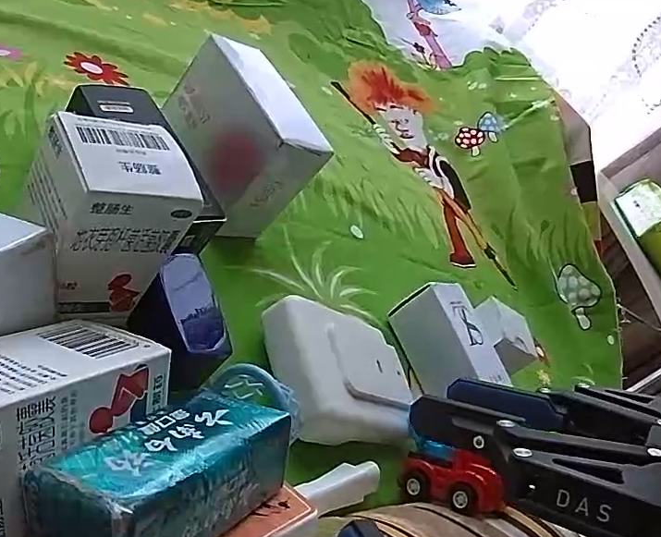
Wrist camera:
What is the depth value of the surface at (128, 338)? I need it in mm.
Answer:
about 153 millimetres
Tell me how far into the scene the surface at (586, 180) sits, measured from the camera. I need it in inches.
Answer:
about 23.7 inches
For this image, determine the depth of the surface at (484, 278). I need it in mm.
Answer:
about 482 millimetres
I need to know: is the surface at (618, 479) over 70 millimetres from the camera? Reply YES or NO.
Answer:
YES
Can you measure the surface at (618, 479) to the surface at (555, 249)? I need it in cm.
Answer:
about 46.2 centimetres
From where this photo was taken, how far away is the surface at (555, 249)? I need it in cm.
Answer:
about 59.1 centimetres
